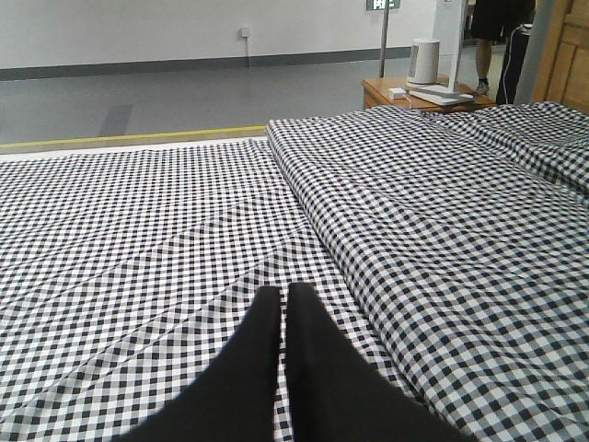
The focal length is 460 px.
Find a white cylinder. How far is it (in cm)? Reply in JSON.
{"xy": [424, 48], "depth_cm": 192.0}
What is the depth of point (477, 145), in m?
1.143
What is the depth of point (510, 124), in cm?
143.8
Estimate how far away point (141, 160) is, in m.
1.350
